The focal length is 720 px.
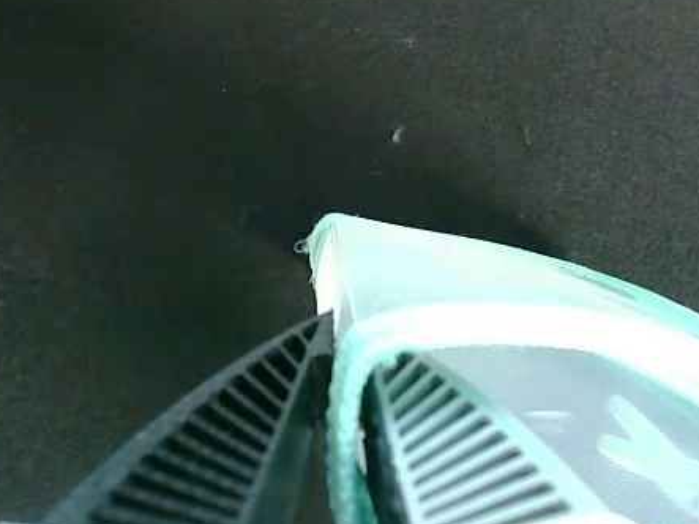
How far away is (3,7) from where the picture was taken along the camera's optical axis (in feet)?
0.775

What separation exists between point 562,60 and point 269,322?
0.145 meters

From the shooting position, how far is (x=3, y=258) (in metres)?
0.242

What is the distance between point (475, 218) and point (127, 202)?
0.120 m

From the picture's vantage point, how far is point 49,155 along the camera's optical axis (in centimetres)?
24.2

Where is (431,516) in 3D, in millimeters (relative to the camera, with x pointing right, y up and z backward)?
(10, -31, -90)

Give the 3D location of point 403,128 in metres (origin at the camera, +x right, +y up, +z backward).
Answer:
(0.019, 0.048, -0.256)

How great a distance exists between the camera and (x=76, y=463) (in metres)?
0.240

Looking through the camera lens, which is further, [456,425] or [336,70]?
[336,70]

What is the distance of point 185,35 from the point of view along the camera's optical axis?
0.814ft

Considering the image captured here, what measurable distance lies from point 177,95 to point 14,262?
7.6 cm

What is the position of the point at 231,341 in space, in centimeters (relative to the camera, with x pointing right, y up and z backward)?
(-3.9, -2.6, -24.3)

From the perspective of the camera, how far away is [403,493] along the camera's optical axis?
0.095 meters

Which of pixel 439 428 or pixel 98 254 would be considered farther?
pixel 98 254

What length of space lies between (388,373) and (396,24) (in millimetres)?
173

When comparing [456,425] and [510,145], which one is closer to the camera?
[456,425]

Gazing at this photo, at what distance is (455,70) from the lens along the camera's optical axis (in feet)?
0.850

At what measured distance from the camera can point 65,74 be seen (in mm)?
241

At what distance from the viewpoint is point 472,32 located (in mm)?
260

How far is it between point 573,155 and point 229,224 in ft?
0.424

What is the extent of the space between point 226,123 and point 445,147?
0.078 meters
